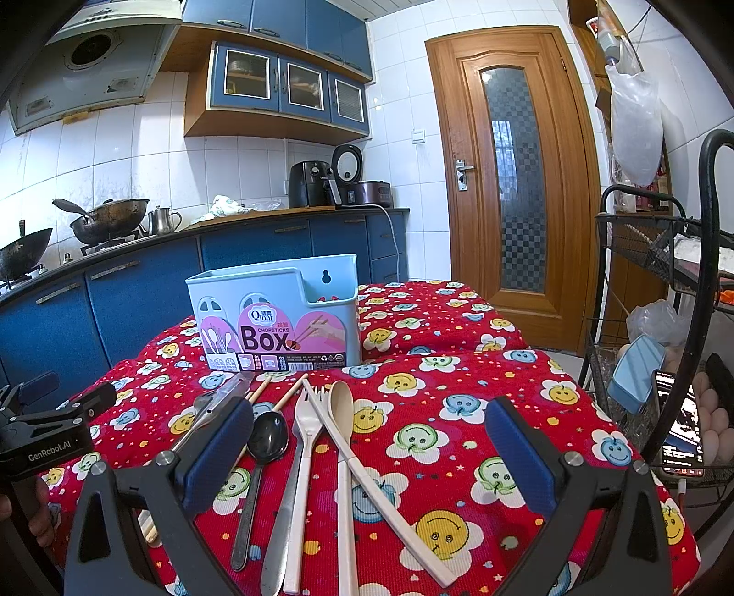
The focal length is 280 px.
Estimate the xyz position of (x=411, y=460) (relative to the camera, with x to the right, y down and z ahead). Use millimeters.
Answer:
(26, 85, 153)

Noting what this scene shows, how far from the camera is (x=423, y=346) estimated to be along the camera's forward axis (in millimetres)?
331

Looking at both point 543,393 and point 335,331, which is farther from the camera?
point 335,331

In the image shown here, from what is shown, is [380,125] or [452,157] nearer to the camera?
[452,157]

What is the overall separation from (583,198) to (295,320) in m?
1.48

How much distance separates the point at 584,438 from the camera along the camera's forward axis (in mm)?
134

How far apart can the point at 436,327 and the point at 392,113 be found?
1.68 m

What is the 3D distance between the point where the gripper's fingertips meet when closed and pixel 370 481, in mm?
48

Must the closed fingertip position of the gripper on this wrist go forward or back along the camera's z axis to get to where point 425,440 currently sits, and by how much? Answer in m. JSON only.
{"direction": "forward", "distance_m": 0.040}

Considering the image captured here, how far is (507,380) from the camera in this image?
221 mm

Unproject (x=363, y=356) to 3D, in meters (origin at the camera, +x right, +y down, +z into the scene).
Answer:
(-0.005, 0.046, 0.339)

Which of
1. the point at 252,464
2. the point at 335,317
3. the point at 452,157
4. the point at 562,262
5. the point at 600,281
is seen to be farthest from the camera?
the point at 452,157

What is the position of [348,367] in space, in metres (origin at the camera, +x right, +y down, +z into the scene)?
(-0.019, 0.049, 0.277)

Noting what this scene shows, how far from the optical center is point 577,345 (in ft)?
4.05

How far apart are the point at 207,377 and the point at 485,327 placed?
0.34 m

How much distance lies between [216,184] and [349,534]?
1.50m

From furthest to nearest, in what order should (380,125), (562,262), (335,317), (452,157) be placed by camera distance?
(380,125)
(452,157)
(562,262)
(335,317)

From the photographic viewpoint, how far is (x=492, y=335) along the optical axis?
322 millimetres

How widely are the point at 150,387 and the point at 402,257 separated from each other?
5.120 ft

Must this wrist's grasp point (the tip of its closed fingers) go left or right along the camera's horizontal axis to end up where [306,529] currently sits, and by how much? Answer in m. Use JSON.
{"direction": "left", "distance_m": 0.032}

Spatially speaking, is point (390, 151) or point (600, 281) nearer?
point (600, 281)

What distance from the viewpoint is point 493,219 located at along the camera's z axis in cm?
132.0

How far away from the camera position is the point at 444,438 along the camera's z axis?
16.8cm

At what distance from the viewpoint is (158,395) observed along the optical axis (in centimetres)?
23.1

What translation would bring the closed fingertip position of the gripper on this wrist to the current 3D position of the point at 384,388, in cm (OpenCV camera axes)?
(1.3, 2.2, 10.4)

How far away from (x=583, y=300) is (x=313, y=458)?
1544mm

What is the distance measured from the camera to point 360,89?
1392 millimetres
